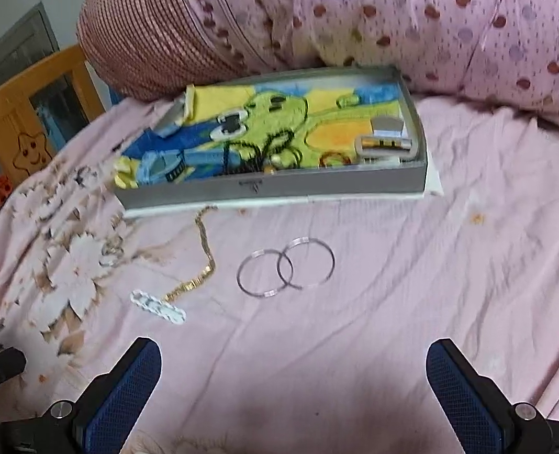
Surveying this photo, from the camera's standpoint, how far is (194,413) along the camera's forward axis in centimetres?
17.4

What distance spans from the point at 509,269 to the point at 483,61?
0.273m

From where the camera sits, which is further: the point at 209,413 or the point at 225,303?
the point at 225,303

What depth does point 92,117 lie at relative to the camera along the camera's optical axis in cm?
63.2

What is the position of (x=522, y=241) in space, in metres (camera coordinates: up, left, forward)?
(-0.008, -0.197, 0.207)

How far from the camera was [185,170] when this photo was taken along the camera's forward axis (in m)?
0.389

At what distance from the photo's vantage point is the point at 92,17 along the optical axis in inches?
17.60

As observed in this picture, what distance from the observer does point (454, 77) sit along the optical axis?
35.1 cm

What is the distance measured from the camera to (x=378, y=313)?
203 mm

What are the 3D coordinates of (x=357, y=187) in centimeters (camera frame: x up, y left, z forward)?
(3.7, -7.2, 28.9)

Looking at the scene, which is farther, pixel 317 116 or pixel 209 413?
pixel 317 116

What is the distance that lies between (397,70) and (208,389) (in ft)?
1.455

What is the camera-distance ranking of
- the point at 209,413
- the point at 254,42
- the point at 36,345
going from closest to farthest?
1. the point at 209,413
2. the point at 36,345
3. the point at 254,42

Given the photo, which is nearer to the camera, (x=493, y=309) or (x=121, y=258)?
(x=493, y=309)

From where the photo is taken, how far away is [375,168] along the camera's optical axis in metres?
0.268

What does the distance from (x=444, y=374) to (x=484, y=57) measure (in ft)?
1.261

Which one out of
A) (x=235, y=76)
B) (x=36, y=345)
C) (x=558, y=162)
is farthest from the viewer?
(x=235, y=76)

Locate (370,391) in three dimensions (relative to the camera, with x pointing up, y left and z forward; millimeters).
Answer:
(-96, -53, 166)

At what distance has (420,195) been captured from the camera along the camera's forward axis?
0.911ft

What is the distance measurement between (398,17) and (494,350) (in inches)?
14.58

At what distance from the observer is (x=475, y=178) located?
0.909 ft

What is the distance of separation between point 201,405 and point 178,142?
37.4 cm

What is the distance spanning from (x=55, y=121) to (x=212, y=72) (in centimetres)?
141.7
